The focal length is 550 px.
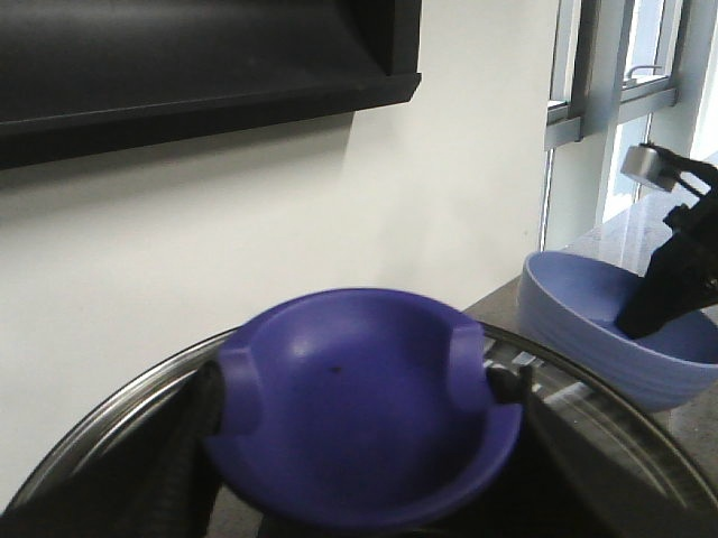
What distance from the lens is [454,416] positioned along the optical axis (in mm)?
110

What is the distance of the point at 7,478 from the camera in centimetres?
36.4

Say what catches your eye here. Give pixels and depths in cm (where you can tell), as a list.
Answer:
- glass lid (628,426)
- dark range hood (169,57): 32.4 cm
- window (628,67)

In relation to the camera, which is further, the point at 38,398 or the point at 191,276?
the point at 191,276

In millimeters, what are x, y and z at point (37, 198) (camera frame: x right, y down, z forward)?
(-192, -28, 332)

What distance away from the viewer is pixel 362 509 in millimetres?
96

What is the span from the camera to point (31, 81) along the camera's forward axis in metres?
0.27

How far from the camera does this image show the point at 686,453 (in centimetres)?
14.9

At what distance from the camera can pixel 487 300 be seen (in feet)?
2.47

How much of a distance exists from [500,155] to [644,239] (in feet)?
1.28

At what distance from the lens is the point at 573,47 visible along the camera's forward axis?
144.1cm

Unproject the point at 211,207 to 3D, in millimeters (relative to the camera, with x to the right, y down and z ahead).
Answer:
(-113, -29, 421)

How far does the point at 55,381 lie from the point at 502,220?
55.7 cm

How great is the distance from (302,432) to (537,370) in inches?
3.79

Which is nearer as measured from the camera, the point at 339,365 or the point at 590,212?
the point at 339,365

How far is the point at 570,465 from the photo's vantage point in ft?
0.26

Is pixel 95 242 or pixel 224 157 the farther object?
pixel 224 157

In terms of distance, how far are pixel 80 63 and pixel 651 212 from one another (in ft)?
3.37
